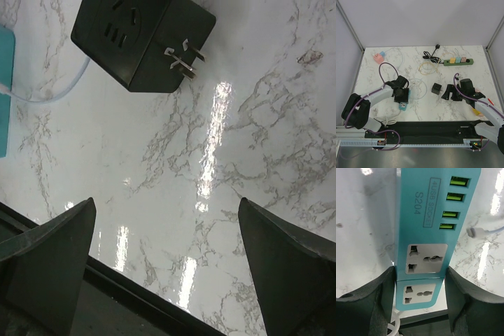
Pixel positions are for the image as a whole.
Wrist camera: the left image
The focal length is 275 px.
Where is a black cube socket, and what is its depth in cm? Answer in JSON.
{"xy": [143, 38], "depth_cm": 14.9}
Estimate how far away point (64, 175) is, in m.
0.304
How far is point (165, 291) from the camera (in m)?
0.264
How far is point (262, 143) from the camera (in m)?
0.187
